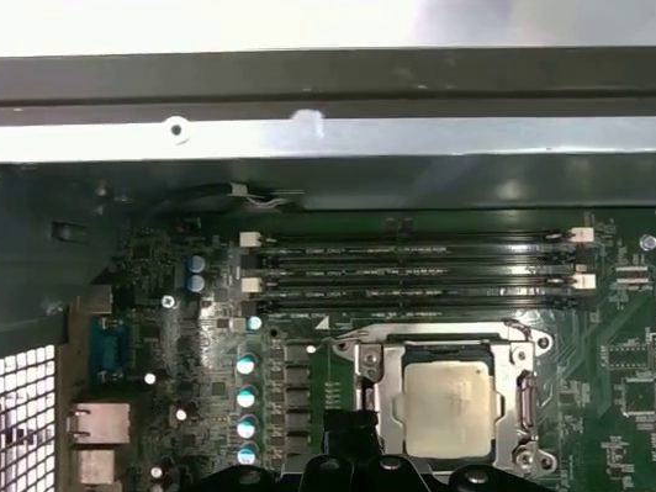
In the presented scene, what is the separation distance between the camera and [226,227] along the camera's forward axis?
0.23 metres

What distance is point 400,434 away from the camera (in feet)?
0.73

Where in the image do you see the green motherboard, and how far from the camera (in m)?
(634, 366), 0.231 m

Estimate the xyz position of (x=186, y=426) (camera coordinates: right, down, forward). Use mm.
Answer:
(-66, 84, 228)

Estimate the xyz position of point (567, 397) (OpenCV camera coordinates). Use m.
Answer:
(0.112, 0.071, 0.230)

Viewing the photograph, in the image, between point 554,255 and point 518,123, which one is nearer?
point 518,123

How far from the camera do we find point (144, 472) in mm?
225

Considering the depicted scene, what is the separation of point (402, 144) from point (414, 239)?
15.0 cm

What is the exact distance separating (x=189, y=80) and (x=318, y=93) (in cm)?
2.3

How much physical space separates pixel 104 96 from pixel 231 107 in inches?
0.89

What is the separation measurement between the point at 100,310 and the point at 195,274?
44mm

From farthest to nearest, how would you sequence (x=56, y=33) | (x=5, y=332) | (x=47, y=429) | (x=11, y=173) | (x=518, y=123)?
1. (x=56, y=33)
2. (x=47, y=429)
3. (x=5, y=332)
4. (x=11, y=173)
5. (x=518, y=123)

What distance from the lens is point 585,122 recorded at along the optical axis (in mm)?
85

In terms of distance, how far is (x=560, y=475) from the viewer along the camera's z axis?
22.8 centimetres

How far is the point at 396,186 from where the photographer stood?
18.8cm

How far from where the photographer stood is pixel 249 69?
0.08 meters

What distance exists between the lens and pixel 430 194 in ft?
0.66

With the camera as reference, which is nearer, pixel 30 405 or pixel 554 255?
pixel 30 405
